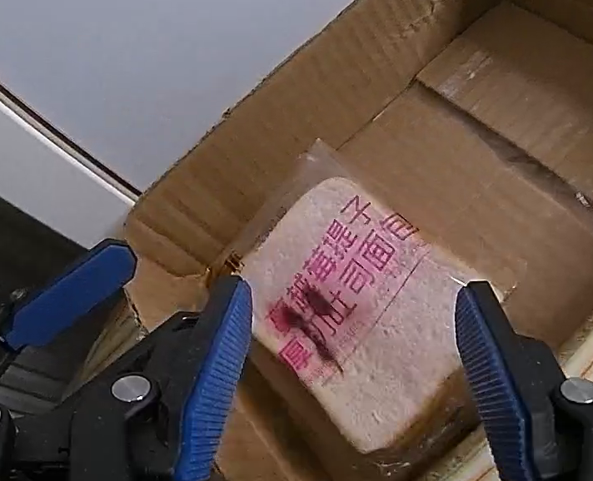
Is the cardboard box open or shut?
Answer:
Open
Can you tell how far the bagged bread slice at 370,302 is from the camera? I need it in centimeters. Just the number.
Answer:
18.6
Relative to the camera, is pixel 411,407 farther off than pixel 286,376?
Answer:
No.
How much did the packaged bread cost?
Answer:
I can't tell the bread's price from the photo.
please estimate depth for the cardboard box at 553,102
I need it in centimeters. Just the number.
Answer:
22.2
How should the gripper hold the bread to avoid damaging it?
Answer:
Gently, without squashing it
